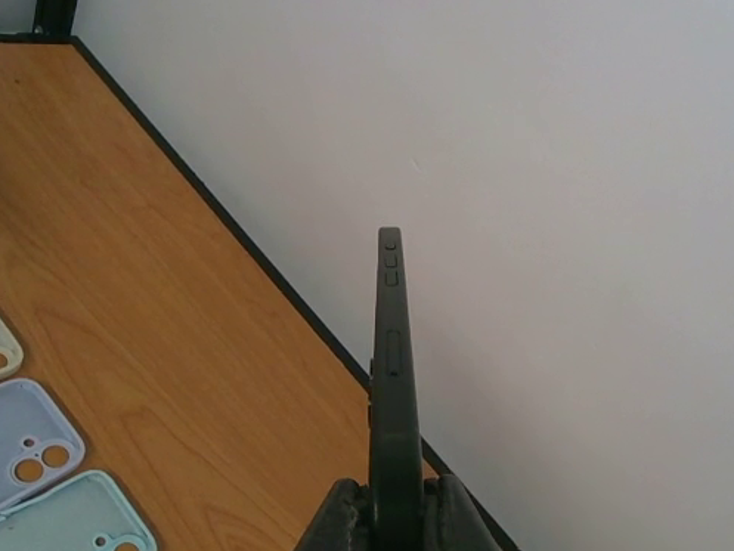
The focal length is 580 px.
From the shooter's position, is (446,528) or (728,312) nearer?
(446,528)

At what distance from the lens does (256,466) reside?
45.1cm

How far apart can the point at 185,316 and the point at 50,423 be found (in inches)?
5.70

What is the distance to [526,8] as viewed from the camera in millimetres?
408

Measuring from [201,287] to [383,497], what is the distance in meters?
0.485

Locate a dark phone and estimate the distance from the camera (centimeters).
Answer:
(392,365), 11.0 centimeters

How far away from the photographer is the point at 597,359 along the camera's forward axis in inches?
17.83

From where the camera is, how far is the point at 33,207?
50.0 centimetres

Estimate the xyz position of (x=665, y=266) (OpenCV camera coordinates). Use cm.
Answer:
(21.2, -0.6, 40.4)

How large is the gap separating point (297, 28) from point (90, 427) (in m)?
0.372

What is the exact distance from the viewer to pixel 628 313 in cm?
42.8

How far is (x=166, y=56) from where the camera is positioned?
63.5 centimetres

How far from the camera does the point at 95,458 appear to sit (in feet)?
1.289

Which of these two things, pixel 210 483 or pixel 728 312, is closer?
pixel 728 312

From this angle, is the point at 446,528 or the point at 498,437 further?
the point at 498,437

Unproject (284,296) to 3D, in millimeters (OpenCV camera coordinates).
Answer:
(-87, 22, 612)

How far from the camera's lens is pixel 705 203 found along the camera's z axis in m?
0.378
